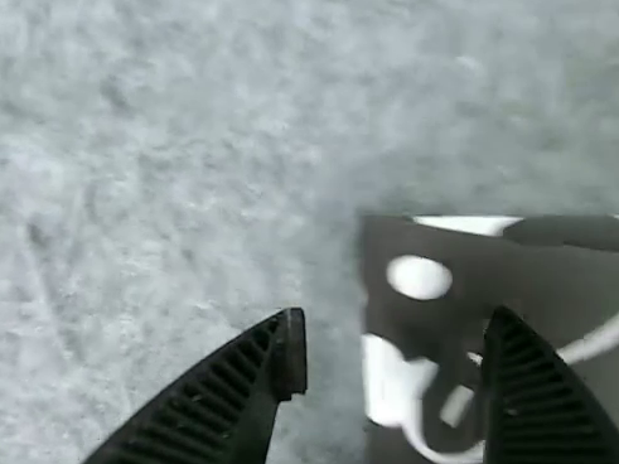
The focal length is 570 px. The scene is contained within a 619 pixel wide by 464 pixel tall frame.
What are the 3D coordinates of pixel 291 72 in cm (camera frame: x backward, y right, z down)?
(-12.9, -0.4, -3.6)

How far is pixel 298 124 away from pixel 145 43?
0.04 meters

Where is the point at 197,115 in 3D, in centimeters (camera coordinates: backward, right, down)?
(-13.0, -2.5, -2.6)

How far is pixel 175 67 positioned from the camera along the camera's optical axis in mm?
127

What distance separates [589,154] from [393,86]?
46 millimetres

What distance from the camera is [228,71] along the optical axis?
0.420ft

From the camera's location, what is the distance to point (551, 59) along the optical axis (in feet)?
0.40

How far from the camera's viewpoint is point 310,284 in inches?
5.59

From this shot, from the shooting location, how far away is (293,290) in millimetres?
142

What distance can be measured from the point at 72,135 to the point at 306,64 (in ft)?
0.18

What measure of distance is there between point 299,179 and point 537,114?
55 millimetres

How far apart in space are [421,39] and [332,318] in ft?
0.23

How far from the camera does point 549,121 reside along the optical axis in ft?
0.41

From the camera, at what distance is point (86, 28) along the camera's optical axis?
0.12 m

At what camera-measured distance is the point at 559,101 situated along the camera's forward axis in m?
0.12

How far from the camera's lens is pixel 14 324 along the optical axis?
141mm

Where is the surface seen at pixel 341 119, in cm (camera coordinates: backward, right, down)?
(-13.2, 0.7, -2.6)

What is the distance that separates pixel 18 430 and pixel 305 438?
7.3cm
